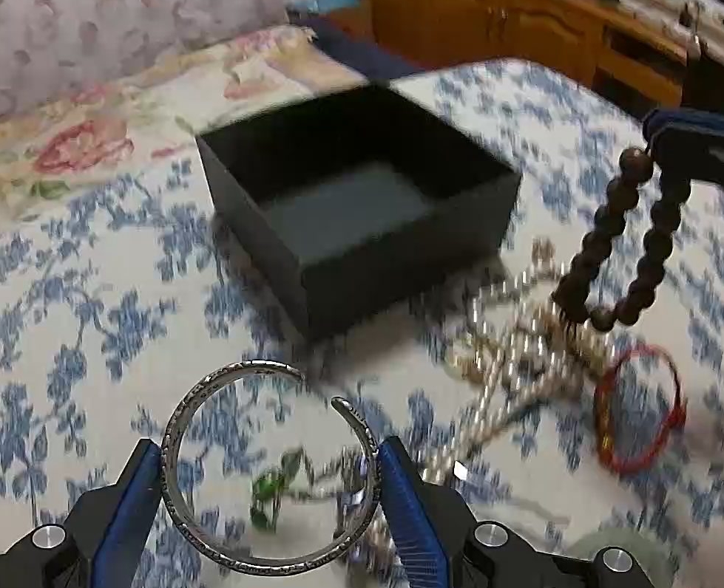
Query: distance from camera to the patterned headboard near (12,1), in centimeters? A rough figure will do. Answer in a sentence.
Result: From the viewpoint of this photo, the patterned headboard near (12,1) is 114 cm away.
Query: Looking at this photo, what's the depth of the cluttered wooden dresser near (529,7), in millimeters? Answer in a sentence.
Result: The cluttered wooden dresser near (529,7) sits 1196 mm from the camera.
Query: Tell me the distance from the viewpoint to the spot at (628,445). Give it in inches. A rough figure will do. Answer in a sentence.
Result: Measured from the camera, the spot at (628,445) is 7 in away.
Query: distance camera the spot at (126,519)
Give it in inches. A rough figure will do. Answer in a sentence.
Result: The spot at (126,519) sits 3 in from the camera.
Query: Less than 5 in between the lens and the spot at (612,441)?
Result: no
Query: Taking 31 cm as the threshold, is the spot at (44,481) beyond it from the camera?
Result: no
